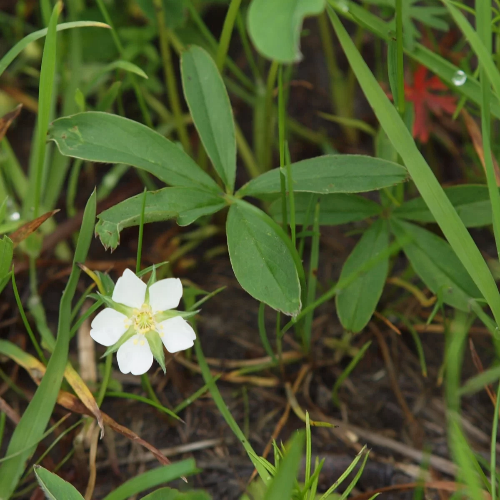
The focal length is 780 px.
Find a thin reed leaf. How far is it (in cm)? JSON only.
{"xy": [312, 277], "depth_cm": 16.1}
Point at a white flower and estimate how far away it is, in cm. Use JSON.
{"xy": [142, 323], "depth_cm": 14.0}
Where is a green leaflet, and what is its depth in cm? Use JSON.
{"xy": [126, 147], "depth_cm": 15.2}
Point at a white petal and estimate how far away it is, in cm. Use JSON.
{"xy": [108, 327], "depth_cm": 13.9}
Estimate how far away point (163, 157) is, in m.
0.15
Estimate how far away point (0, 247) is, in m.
0.14
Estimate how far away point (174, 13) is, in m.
0.19
